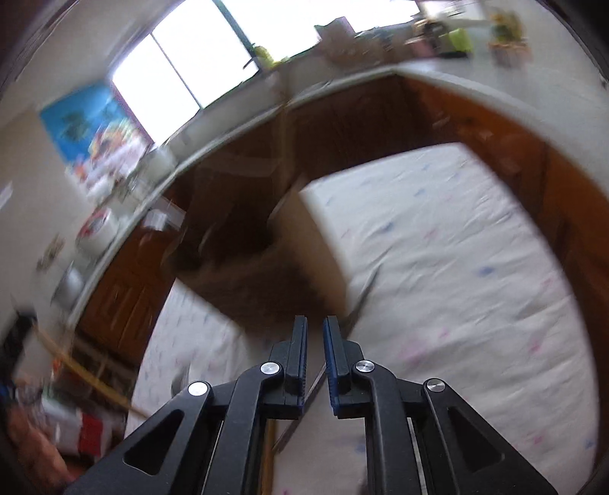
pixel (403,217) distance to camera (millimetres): 270
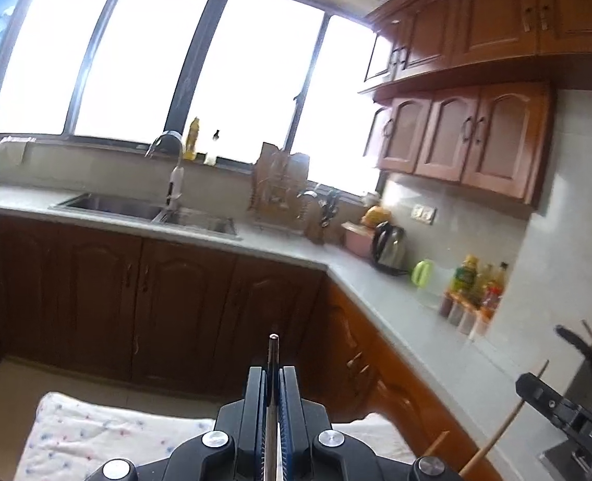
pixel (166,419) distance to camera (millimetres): 409
